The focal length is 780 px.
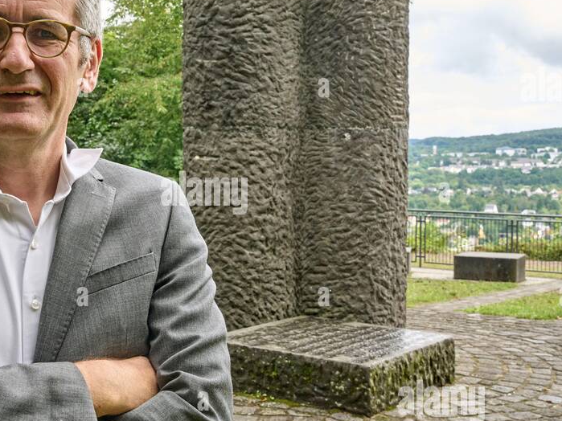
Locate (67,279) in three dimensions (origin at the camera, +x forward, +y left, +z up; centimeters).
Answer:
(169, 48, -15)

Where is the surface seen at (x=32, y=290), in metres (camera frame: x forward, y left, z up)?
(1.70, 0.56, -0.18)

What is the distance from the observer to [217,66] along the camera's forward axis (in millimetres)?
6689

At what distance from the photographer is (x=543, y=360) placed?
25.1 feet

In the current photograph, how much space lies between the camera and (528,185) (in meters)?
22.2

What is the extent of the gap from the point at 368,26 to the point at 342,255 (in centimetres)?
205

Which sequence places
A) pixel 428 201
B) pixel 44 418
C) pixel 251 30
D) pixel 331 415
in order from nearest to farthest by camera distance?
pixel 44 418, pixel 331 415, pixel 251 30, pixel 428 201

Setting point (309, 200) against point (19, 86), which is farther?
point (309, 200)

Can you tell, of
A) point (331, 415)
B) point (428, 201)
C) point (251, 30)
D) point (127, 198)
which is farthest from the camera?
point (428, 201)

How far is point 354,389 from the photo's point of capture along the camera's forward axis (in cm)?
549

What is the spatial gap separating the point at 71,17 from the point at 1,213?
0.49 m

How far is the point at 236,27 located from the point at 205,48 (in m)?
0.33

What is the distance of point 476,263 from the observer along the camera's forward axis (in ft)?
50.7

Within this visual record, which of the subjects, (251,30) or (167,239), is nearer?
(167,239)

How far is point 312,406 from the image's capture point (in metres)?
5.64

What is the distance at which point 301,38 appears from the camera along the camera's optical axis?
719 cm

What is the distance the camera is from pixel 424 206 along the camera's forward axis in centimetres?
2185

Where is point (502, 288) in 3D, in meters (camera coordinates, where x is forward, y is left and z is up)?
(14.07, -3.86, -1.37)

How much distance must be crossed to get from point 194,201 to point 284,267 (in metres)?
1.03

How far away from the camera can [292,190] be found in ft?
23.4

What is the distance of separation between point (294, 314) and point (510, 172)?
55.9 ft

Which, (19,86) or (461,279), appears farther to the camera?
(461,279)

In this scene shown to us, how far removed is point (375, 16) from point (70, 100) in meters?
5.55
